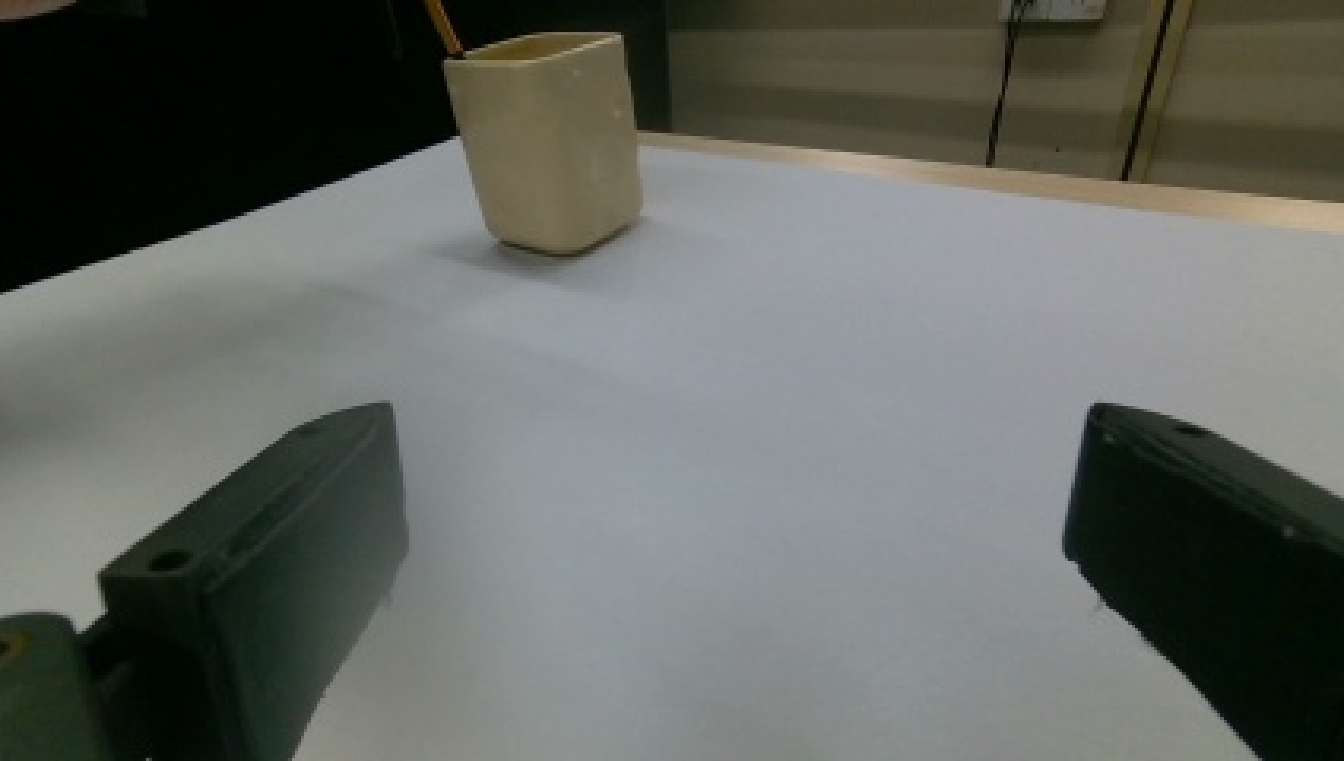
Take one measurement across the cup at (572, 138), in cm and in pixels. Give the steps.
Physical size ~ 9.7 cm
Opposite edges: (469, 165), (632, 124)
Apparent size = sqrt((632 - 469)**2 + (165 - 124)**2) = 168 px
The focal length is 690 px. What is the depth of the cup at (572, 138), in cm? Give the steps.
Distance = focal length * physical size / apparent size = 690 * 9.7 / 168 = 39.8 cm
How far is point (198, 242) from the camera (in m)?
0.521
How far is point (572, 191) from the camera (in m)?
0.385
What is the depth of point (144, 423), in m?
0.311
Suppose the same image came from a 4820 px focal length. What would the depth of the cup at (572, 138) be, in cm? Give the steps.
Distance = focal length * physical size / apparent size = 4820 * 9.7 / 168 = 278.3 cm
